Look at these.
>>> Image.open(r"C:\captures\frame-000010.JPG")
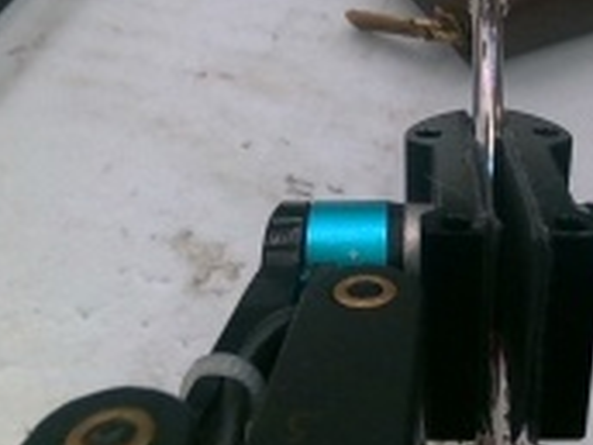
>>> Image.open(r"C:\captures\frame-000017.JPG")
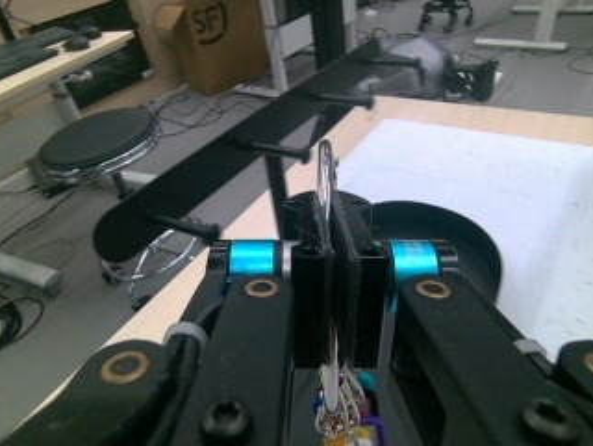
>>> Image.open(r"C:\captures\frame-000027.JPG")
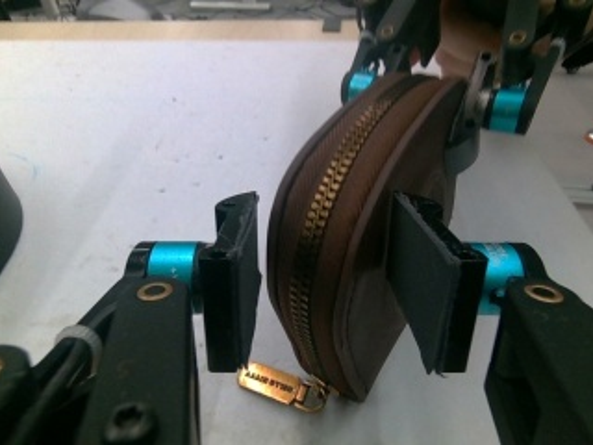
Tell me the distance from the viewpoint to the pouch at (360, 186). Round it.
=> Depth: 0.09 m.
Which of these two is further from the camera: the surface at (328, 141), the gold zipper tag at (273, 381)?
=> Probably the gold zipper tag at (273, 381).
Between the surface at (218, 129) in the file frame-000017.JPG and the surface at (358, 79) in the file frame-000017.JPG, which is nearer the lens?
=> Closer: the surface at (358, 79) in the file frame-000017.JPG
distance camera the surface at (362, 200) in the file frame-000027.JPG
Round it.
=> Approximately 0.09 m.
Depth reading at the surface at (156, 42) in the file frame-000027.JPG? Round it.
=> Depth: 0.38 m.
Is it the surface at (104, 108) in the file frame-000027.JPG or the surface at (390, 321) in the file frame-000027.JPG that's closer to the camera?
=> the surface at (390, 321) in the file frame-000027.JPG
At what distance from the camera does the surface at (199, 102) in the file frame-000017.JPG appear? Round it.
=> Somewhere near 2.48 m.
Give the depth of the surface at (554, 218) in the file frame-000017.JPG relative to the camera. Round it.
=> Close to 0.40 m.
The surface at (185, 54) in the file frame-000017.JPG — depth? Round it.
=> I'd estimate 2.45 m.
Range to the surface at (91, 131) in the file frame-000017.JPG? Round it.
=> About 1.04 m.
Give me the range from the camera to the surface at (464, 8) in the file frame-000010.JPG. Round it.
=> 0.20 m.
